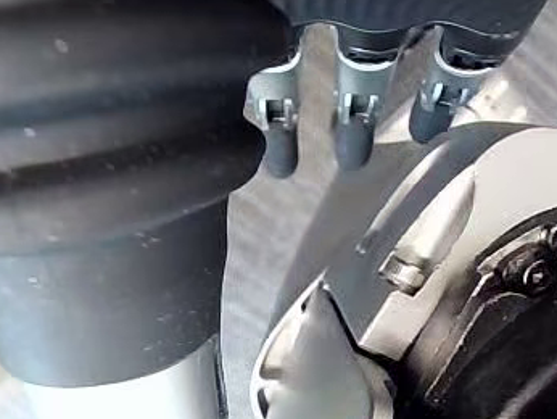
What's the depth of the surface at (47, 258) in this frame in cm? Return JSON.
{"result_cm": 5.9}
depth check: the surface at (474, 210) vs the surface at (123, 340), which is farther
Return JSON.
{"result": "surface at (474, 210)"}
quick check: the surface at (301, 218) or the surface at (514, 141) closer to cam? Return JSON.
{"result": "surface at (514, 141)"}
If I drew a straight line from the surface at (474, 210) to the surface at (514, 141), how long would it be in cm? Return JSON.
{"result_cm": 2.0}
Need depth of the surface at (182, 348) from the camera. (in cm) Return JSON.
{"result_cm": 7.3}
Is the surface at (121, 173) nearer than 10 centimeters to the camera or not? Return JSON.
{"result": true}
